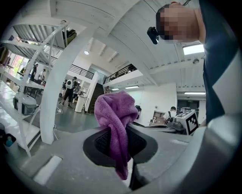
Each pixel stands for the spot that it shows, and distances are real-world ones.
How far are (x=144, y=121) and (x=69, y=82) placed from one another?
4273 mm

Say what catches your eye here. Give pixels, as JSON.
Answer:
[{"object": "cloth", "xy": [115, 114]}]

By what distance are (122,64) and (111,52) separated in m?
1.777

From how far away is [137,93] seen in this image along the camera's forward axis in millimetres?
3939

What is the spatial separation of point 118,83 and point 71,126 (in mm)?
3601

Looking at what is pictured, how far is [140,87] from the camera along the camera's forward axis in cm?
384.8

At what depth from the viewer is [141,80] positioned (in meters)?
3.159

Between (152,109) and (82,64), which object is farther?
(82,64)

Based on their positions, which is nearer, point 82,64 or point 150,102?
point 150,102

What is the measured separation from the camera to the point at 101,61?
20.678 ft

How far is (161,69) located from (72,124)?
3.316 metres

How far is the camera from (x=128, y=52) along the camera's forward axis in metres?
1.517

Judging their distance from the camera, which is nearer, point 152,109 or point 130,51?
point 130,51

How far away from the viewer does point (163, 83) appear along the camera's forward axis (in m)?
2.630

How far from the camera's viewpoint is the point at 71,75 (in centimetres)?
462.6

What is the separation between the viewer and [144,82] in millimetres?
3396

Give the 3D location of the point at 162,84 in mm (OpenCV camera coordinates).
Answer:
(2331, -658, 2684)

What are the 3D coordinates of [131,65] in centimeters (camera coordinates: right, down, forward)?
(76.0, -203.7, 350.5)
